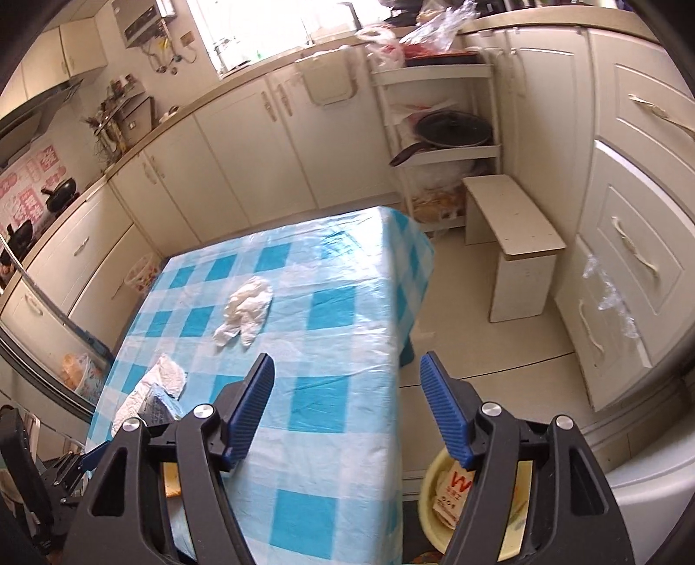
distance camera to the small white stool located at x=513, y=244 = 0.500 metres
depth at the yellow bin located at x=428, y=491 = 0.263 metres
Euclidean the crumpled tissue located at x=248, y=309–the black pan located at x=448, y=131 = 0.832 metres
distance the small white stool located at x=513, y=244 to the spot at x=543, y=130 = 0.306 metres
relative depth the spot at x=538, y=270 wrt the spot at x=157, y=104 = -0.560 metres
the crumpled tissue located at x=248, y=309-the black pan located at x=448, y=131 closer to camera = the crumpled tissue
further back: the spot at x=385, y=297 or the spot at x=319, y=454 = the spot at x=385, y=297
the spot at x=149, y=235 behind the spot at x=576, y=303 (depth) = 0.842 metres
